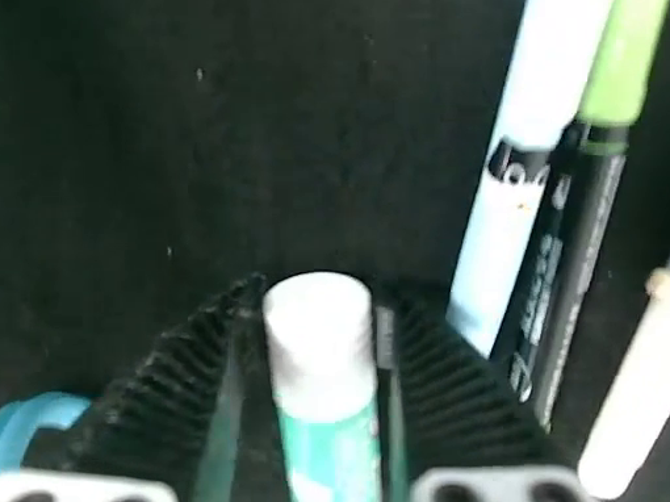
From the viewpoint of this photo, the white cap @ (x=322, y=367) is 12.0 centimeters away.
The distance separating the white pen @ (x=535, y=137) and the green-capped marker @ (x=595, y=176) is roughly 1.5 centimeters.
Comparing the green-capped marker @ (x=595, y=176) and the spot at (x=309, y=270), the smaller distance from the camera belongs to the green-capped marker @ (x=595, y=176).
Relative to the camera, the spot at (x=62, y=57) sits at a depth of 10.7 centimeters.
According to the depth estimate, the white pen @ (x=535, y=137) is 10.2 centimeters from the camera.
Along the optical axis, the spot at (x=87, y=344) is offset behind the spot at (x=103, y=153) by 3.1 centimeters.
